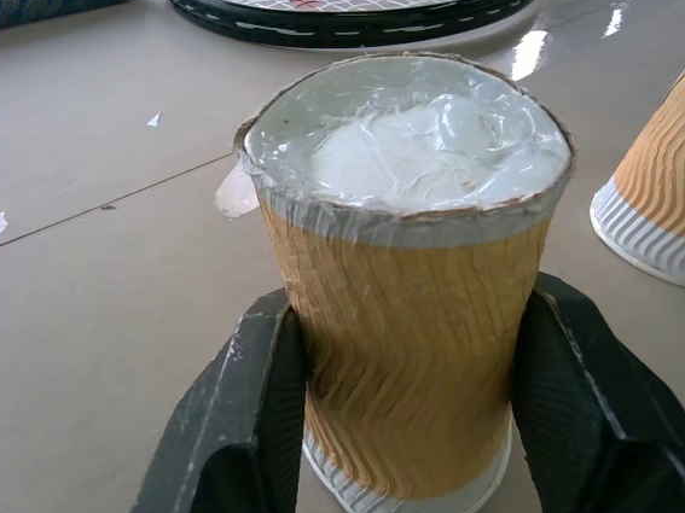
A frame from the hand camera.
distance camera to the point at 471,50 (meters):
0.30
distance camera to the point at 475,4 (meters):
0.29
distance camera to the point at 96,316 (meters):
0.14
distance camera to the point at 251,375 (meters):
0.07
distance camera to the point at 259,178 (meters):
0.07
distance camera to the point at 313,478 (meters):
0.11
